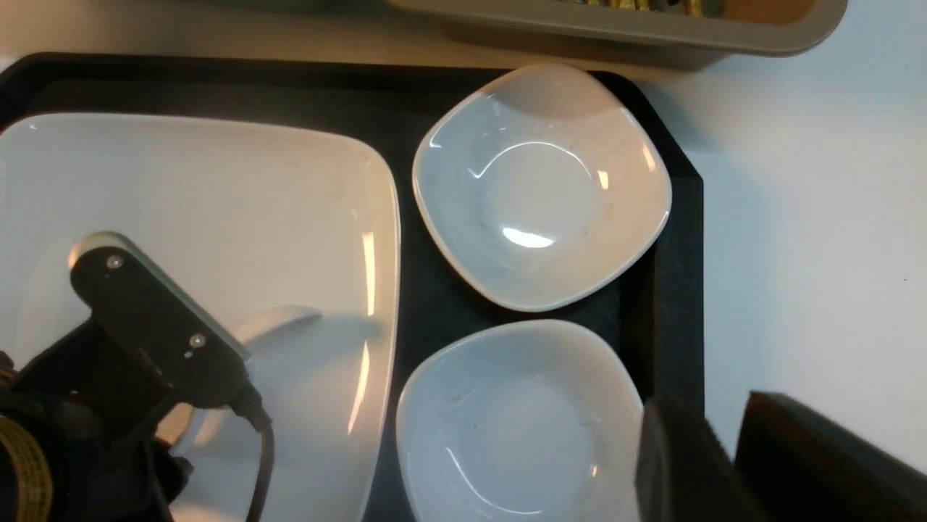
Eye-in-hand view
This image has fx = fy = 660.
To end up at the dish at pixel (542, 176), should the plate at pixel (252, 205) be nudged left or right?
right

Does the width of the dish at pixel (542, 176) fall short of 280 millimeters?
yes

